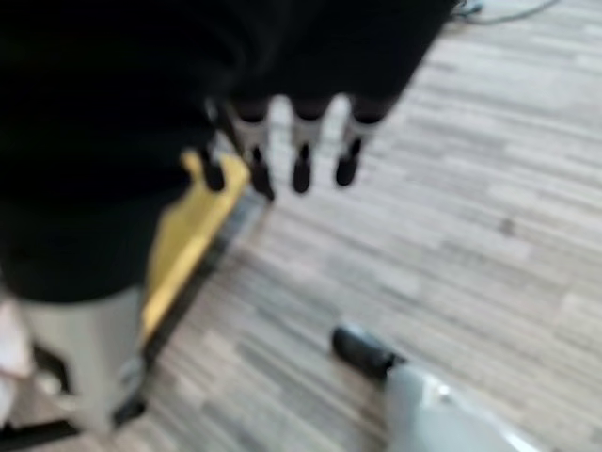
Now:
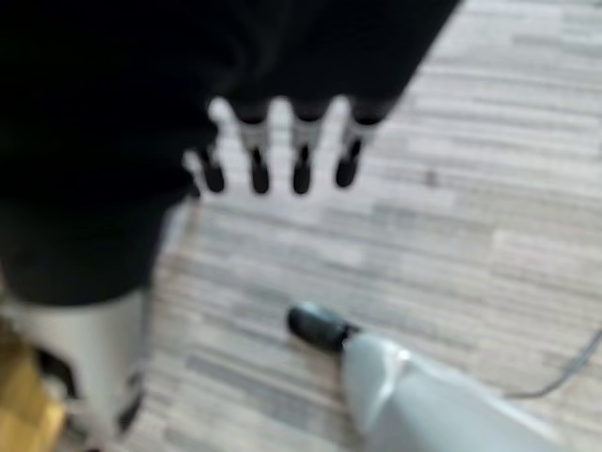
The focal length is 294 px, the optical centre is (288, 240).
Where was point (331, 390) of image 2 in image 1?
[368, 411]
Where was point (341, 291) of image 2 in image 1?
[393, 317]
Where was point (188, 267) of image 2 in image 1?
[251, 262]
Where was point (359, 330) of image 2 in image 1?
[405, 361]
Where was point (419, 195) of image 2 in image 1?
[492, 241]
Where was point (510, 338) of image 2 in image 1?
[561, 405]
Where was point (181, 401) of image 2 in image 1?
[223, 380]
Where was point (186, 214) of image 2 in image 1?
[258, 214]
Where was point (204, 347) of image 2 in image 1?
[253, 337]
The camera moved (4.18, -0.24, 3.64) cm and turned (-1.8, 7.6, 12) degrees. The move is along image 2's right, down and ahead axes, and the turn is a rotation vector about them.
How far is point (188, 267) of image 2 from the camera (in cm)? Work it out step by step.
Same point in image 1: (251, 262)
Lens distortion: small
Without the rotation = (251, 262) rotated by (1.8, -7.6, -12) degrees = (215, 265)
Shift in x = 215 − 188 = 27 px
Pixels from centre = 215 − 288 = -73 px
Depth = (focal length × move right − pixels from centre × move ahead) / shift = (294 × 4.18 − (-73) × 3.64) / 27 = (1228.92 − (-265.72)) / 27 = 1494.64 / 27 = 55.4 cm
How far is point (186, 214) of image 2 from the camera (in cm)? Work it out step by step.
Same point in image 1: (258, 214)
Lens distortion: small
Without the rotation = (258, 214) rotated by (1.8, -7.6, -12) degrees = (212, 215)
Shift in x = 212 − 186 = 26 px
Pixels from centre = 212 − 288 = -76 px
Depth = (focal length × move right − pixels from centre × move ahead) / shift = (294 × 4.18 − (-76) × 3.64) / 26 = (1228.92 − (-276.64)) / 26 = 1505.56 / 26 = 57.9 cm
